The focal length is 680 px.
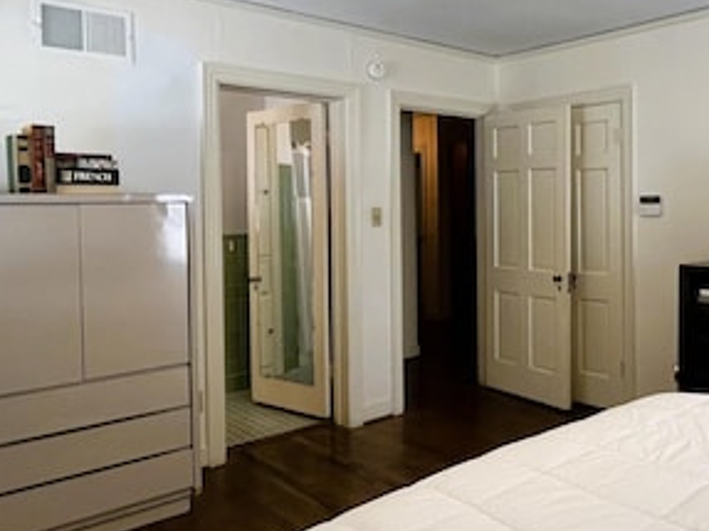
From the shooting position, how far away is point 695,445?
1706mm

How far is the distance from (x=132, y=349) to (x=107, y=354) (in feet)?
0.31

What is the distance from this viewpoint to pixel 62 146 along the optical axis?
11.3ft

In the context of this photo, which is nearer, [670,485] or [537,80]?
[670,485]

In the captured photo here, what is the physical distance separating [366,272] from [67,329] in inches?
71.4

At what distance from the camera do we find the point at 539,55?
14.7ft

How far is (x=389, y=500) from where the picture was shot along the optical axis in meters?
1.52

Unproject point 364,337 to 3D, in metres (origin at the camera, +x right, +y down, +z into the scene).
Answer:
(0.11, 0.44, 4.38)

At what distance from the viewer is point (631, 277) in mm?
4006

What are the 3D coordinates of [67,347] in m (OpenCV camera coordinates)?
(-1.07, 0.31, 3.02)

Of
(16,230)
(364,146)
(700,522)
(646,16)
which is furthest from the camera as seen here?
(364,146)

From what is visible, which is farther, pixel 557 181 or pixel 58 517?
pixel 557 181

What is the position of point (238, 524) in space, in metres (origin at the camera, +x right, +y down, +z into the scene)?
(-0.45, 1.10, 3.19)

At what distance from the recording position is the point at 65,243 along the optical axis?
299cm

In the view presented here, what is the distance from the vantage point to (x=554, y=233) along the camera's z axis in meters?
4.35

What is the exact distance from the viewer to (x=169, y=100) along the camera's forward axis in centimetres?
367

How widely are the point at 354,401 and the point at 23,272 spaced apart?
2051 mm

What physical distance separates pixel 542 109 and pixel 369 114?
113 centimetres

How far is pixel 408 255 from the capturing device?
20.8ft

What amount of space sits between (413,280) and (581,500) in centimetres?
498

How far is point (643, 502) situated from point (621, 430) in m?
0.46

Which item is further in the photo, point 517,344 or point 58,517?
point 517,344

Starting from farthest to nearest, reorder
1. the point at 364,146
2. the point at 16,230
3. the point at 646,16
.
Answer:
the point at 364,146
the point at 646,16
the point at 16,230
